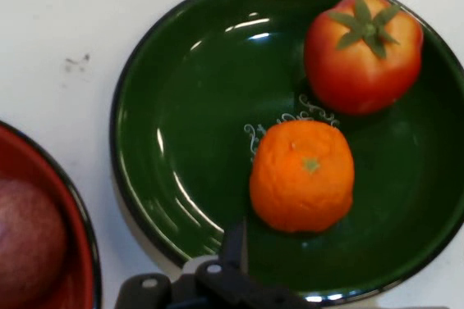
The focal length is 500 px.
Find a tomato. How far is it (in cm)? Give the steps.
Position in the image: (363, 52)
Edges: (305, 53), (421, 53)
Apparent size = 421 - 305 = 116 px
Actual size ≈ 7.0 cm
Distance = focal length · actual size / apparent size = 500 · 7.0 / 116 = 30.2 cm
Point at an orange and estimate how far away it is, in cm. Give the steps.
Position in the image: (303, 175)
Edges: (302, 119), (302, 232)
Apparent size = 232 - 119 = 113 px
Actual size ≈ 6.5 cm
Distance = focal length · actual size / apparent size = 500 · 6.5 / 113 = 28.8 cm
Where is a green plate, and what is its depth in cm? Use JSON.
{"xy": [189, 112], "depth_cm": 33.5}
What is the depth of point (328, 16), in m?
0.300
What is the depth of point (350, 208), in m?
0.309
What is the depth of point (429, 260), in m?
0.266
